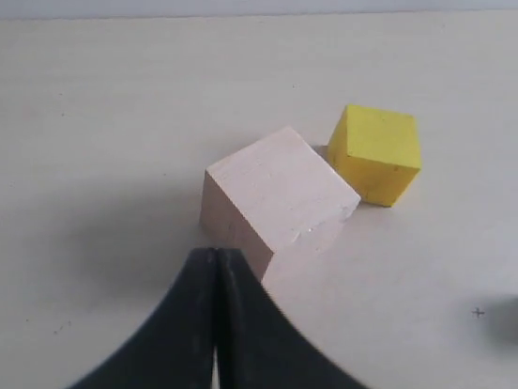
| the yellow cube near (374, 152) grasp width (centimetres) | 8.6 |
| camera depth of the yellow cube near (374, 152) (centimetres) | 38.1 |
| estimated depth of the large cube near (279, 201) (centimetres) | 31.9 |
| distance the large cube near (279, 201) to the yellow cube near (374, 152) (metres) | 0.112 |
